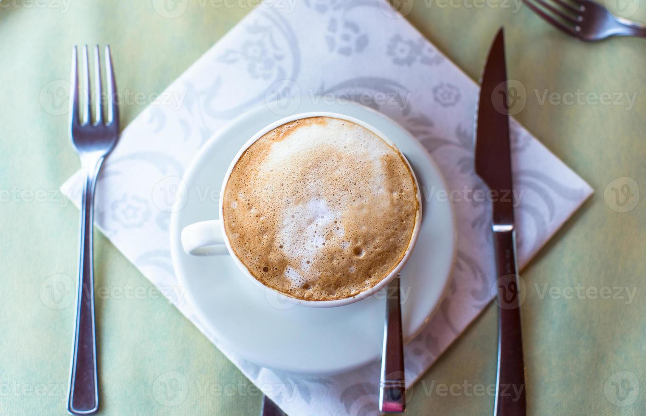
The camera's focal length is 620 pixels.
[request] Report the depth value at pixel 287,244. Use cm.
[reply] Around 29.0 centimeters.
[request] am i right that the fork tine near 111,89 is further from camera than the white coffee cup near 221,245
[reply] yes
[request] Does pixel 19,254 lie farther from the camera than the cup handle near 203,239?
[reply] yes
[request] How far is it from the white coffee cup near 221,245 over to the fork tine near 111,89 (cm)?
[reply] Somewhere around 13.3 centimeters.
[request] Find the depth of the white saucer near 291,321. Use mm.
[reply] 325 millimeters.
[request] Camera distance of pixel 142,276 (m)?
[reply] About 0.361 meters from the camera.
